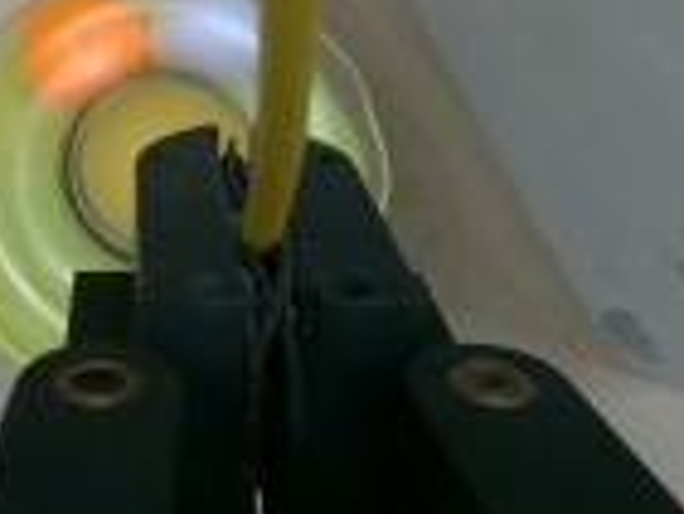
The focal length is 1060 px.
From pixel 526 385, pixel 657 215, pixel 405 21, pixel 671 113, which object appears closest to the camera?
pixel 526 385

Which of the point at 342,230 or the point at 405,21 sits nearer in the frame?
the point at 342,230

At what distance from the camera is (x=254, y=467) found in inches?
3.52

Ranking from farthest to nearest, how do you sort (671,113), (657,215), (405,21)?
(405,21), (657,215), (671,113)

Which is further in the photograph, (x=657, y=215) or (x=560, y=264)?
(x=560, y=264)

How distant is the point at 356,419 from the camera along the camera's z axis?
3.30 inches

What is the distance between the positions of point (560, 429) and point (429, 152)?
23.3cm

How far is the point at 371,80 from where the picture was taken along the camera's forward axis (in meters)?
0.297

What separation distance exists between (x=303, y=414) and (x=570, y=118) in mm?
180

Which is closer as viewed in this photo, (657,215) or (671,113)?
(671,113)

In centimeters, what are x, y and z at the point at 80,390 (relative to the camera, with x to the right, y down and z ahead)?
(-1.9, 1.0, 7.4)

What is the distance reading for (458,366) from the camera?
0.259 ft

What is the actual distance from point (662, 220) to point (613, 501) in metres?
0.185

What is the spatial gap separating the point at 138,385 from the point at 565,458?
2.8cm

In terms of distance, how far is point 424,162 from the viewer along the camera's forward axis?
0.302 m

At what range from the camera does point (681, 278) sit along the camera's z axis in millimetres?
251

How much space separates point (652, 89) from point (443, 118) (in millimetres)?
95

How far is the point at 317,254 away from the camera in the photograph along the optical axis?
0.289 ft

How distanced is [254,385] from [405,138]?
0.219m

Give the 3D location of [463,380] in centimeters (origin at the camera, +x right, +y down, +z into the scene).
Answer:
(0.8, 0.8, 7.7)

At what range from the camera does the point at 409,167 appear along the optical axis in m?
0.301

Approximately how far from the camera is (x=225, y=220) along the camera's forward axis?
9.5 centimetres

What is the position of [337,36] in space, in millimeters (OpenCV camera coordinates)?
(-2, -61, 293)
